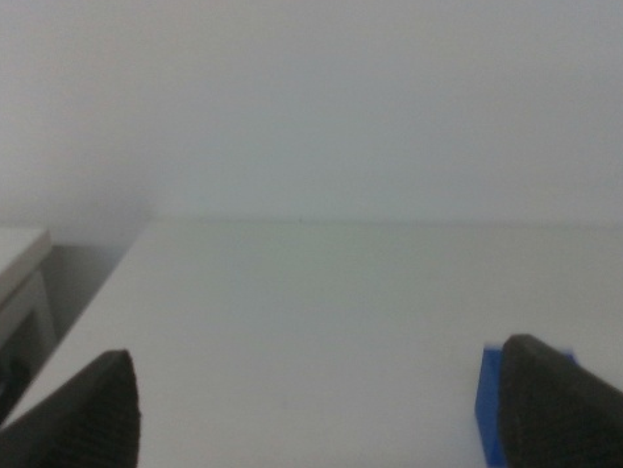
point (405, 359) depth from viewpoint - 441 millimetres
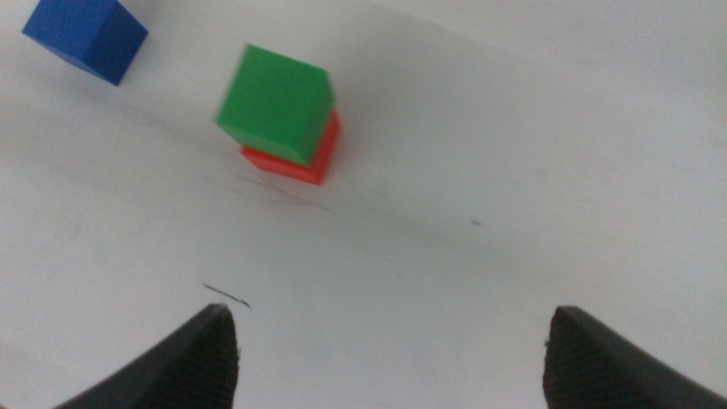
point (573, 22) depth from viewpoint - 407 millimetres
